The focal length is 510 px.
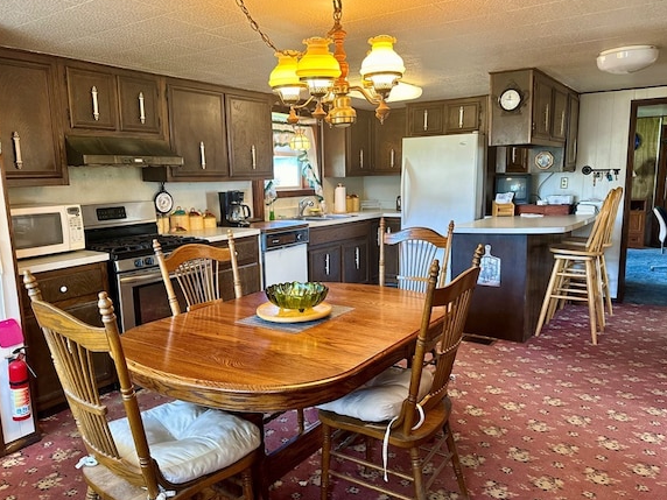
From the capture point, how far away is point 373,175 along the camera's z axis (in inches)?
247

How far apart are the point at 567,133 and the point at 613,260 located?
4.52 feet

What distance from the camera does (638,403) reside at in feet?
9.37

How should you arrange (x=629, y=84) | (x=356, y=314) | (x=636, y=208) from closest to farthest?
(x=356, y=314) < (x=629, y=84) < (x=636, y=208)

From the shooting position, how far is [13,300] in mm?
2525

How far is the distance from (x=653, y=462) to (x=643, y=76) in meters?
3.35

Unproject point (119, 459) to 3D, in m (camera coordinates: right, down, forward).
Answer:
(-0.61, 0.59, 1.43)

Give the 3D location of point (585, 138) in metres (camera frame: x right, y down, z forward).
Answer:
(2.59, -1.15, 5.24)

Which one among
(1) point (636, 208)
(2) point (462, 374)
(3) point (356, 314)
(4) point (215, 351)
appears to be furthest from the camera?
(1) point (636, 208)

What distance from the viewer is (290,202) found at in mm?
5627

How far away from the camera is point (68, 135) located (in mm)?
3168

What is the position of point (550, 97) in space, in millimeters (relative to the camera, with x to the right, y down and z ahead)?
(1809, -1269, 4262)

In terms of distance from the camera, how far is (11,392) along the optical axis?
8.27ft

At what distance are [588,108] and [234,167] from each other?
358 centimetres

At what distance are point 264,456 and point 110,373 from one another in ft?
5.50

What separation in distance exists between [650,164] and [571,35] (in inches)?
278

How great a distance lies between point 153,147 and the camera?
3653 millimetres

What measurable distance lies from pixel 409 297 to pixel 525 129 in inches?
88.4

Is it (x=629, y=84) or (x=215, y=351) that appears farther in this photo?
(x=629, y=84)

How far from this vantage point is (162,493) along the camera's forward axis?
1.38 meters

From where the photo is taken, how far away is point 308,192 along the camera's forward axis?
5793mm

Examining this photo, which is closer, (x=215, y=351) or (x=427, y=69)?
(x=215, y=351)

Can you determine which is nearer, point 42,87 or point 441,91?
point 42,87
